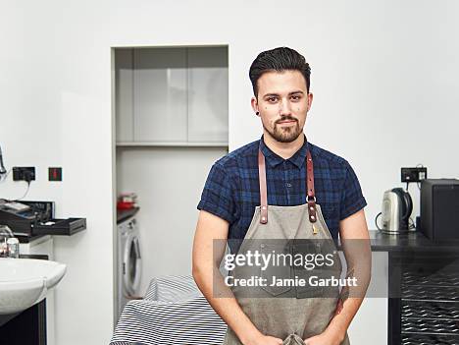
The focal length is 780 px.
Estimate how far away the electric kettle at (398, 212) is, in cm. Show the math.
Endpoints: (396, 187), (396, 232)
True size ≈ 24.6 cm
Apparent size = 232 - 187 = 45 px
Distance = focal length · true size / apparent size = 780 · 24.6 / 45 = 426.4 cm
